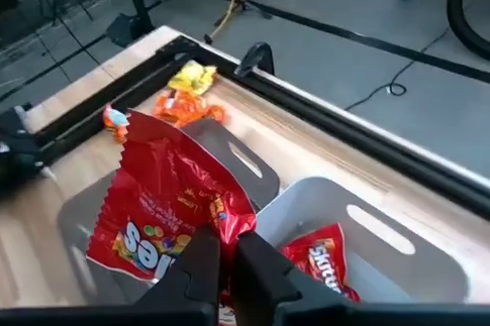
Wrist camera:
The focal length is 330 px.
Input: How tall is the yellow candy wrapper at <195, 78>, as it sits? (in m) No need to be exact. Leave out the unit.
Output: 0.02
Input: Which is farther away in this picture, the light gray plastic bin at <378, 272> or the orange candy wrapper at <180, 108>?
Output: orange candy wrapper
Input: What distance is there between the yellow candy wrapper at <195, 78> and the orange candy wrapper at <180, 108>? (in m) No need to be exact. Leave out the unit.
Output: 0.07
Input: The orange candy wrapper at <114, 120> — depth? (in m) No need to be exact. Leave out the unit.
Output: 0.50
